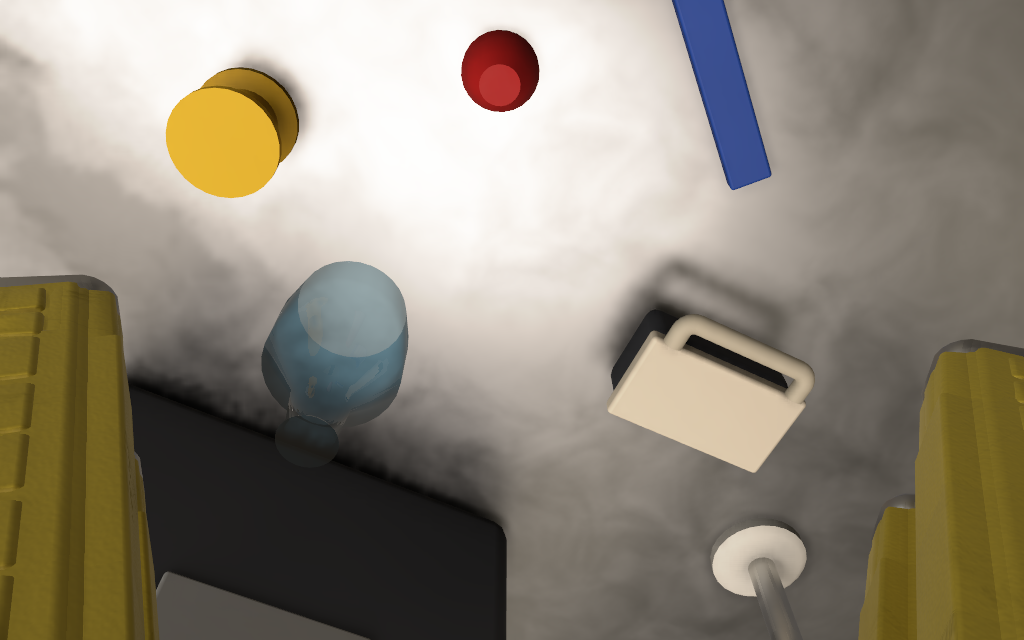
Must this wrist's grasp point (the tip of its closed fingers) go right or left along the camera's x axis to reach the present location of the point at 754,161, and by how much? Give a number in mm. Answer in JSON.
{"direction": "right", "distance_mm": 139}

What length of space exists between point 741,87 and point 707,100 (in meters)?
0.02

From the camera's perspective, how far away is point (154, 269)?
1.843 feet

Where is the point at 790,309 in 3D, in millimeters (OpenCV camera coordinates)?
(180, -7, 576)

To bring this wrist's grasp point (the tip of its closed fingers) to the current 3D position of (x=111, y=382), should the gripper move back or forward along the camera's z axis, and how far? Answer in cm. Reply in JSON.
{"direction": "back", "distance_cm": 3.8}

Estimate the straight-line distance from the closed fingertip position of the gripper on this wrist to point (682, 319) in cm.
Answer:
38.7

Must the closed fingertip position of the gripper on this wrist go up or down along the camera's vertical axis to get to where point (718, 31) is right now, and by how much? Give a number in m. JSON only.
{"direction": "up", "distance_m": 0.174}

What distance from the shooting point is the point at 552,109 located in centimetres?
51.5

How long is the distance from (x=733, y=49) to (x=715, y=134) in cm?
4.8

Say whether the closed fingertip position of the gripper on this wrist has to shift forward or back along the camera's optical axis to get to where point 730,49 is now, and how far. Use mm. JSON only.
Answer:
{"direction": "forward", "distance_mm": 342}

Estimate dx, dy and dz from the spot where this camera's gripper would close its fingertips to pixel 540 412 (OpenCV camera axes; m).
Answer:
(0.018, 0.047, 0.467)

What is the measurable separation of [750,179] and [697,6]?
10.5 centimetres

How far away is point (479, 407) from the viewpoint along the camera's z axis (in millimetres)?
611

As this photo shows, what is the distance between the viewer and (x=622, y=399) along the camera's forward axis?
1.792 feet

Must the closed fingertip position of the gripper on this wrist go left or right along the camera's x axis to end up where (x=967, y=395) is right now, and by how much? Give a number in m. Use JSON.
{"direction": "right", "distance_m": 0.061}

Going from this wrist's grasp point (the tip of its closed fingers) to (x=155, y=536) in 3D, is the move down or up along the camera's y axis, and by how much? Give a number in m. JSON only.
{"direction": "down", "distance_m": 0.104}

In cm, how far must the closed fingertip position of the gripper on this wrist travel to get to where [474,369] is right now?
45.2

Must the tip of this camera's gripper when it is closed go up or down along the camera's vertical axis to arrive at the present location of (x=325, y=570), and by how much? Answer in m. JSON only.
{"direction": "down", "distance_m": 0.133}

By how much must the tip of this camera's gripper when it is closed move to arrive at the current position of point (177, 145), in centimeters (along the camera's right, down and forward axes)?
(-18.0, -11.0, 32.8)

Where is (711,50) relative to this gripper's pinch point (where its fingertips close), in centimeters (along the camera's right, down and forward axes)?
(10.8, -16.5, 34.2)
